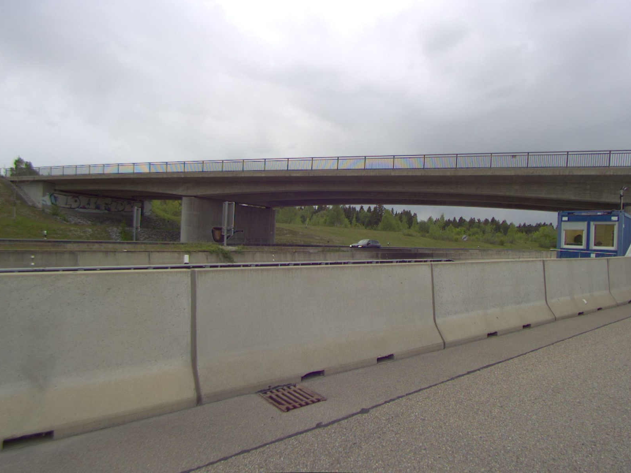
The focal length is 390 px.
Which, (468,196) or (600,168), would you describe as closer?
(600,168)

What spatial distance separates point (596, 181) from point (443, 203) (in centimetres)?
1541

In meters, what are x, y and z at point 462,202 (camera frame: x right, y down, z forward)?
(15.88, -3.60, 42.01)

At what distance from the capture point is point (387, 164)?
108ft

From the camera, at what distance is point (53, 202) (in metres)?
53.2

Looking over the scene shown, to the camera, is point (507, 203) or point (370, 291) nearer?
point (370, 291)

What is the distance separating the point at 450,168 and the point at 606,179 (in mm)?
11023

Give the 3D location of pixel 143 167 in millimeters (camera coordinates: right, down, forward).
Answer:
(-19454, -7472, 44027)

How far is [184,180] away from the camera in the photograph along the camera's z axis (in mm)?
43553

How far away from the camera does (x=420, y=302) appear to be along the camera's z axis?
5403 mm

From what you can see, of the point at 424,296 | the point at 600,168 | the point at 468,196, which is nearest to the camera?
the point at 424,296

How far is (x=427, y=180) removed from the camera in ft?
110

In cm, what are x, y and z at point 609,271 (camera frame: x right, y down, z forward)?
(752, 87, 989)

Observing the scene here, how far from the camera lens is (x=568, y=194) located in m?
29.6

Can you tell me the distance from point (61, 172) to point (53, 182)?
425 centimetres

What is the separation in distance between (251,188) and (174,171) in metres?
9.02

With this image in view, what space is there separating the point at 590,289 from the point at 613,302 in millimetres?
1091

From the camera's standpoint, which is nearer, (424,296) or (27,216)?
(424,296)

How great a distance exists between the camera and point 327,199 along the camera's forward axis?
1891 inches

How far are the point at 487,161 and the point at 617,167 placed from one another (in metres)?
9.40

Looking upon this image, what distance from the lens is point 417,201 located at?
43.8m

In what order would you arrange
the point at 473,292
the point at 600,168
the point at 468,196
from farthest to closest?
1. the point at 468,196
2. the point at 600,168
3. the point at 473,292

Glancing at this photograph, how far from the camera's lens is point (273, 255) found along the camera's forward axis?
27321 millimetres
